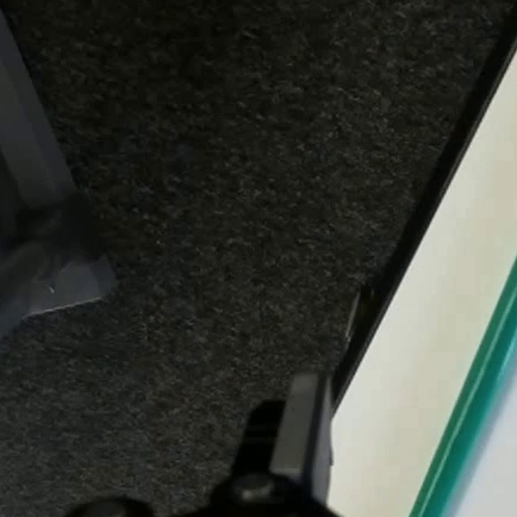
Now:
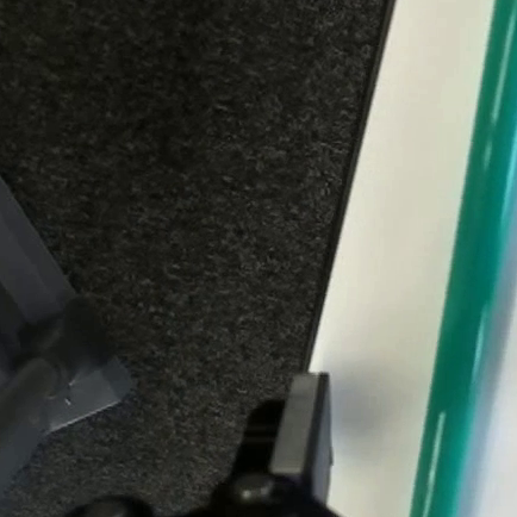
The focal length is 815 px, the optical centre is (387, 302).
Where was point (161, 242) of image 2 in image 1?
[166, 153]
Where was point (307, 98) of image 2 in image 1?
[333, 42]
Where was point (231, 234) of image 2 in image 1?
[236, 158]
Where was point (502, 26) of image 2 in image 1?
out of view
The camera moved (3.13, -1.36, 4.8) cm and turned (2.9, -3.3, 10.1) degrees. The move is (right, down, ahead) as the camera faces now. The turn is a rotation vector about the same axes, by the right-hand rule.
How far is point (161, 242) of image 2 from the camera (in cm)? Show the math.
Match in image 1: (166, 153)
Lens distortion: small
Without the rotation = (166, 153) rotated by (-2.9, 3.3, -10.1) degrees = (198, 233)
Shift in x = 198 - 161 = 37 px
Pixels from centre = 198 - 387 = -189 px
Depth = (focal length * move right - pixels from centre * move ahead) / shift = (815 * 3.13 - (-189) * 4.8) / 37 = (2550.95 - (-907.2)) / 37 = 3458.15 / 37 = 93.5 cm
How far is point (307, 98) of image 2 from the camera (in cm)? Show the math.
Match in image 1: (333, 42)
Lens distortion: small
Without the rotation = (333, 42) rotated by (-2.9, 3.3, -10.1) degrees = (340, 97)
Shift in x = 340 - 307 = 33 px
Pixels from centre = 340 - 387 = -47 px
Depth = (focal length * move right - pixels from centre * move ahead) / shift = (815 * 3.13 - (-47) * 4.8) / 33 = (2550.95 - (-225.6)) / 33 = 2776.55 / 33 = 84.1 cm
